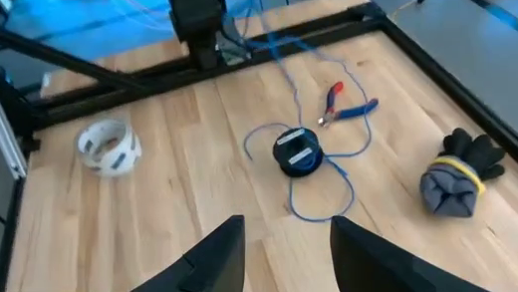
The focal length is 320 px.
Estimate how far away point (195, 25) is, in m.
0.53
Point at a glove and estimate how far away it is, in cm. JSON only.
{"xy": [464, 166], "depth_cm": 40.2}
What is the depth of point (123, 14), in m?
2.45
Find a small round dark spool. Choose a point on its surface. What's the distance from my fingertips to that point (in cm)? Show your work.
Where the fingertips would meet: pixel (290, 228), depth ≈ 10.9 cm
Small round dark spool: pixel (285, 150), depth ≈ 45.5 cm
Forward = object depth - fingertip depth = 45.5 - 10.9 = 34.6 cm
Right of the fingertips ≈ 2.6 cm
Down from the fingertips ≈ -5.0 cm
Straight-line distance = sqrt(forward^2 + right^2 + down^2) = sqrt(34.6^2 + 2.6^2 + (-5.0)^2) = 35.1 cm
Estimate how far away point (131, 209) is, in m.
0.48
